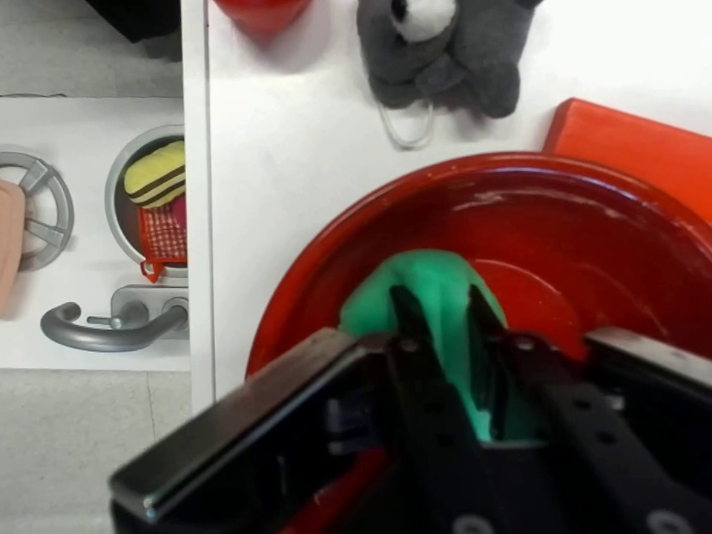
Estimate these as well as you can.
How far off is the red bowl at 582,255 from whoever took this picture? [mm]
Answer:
Approximately 187 millimeters
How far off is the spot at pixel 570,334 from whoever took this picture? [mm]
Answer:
Approximately 206 millimeters
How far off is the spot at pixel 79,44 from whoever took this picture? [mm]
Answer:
Approximately 1014 millimeters
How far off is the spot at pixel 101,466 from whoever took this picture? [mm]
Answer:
Approximately 1087 millimeters
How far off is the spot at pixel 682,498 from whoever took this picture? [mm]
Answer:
Approximately 77 millimeters
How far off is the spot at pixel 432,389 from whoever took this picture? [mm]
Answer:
Approximately 105 millimeters
